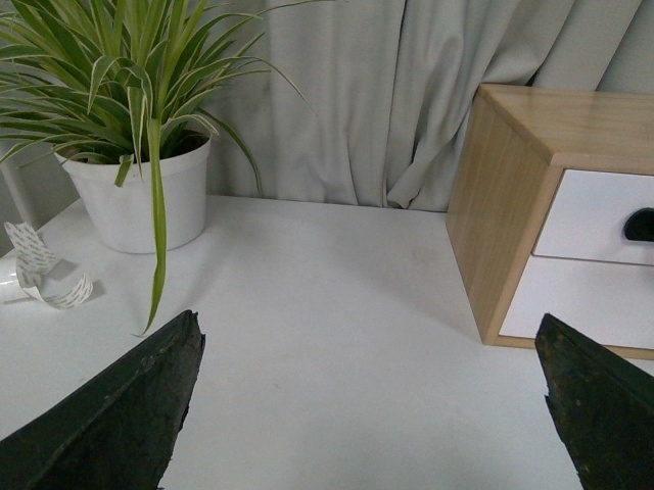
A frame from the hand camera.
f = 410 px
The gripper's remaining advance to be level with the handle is 209 mm.
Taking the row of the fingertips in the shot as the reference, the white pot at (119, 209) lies above it.
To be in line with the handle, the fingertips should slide 239 mm to the right.
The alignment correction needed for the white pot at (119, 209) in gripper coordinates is 248 mm to the left and 125 mm down.
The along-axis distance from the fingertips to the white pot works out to 348 mm.
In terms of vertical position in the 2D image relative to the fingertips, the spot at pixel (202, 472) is further down.
